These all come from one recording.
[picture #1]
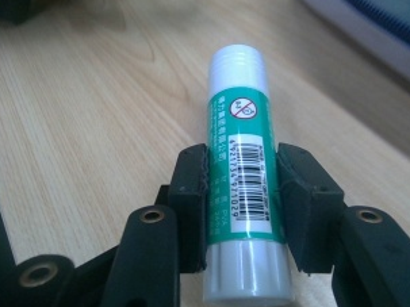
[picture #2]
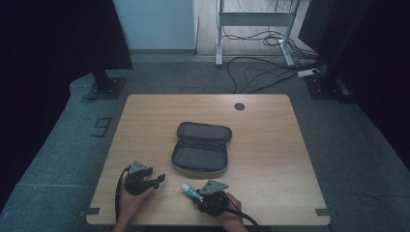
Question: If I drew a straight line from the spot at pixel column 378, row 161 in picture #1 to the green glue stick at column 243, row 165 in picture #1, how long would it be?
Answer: ~70 mm

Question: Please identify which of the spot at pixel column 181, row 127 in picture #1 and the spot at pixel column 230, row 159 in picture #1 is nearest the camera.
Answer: the spot at pixel column 230, row 159 in picture #1

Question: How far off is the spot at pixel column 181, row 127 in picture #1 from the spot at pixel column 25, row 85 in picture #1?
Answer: ~101 mm

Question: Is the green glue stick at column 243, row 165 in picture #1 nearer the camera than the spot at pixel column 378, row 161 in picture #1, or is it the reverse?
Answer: the green glue stick at column 243, row 165 in picture #1

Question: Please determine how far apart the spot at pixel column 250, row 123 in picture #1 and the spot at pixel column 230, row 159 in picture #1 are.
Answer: ~15 mm

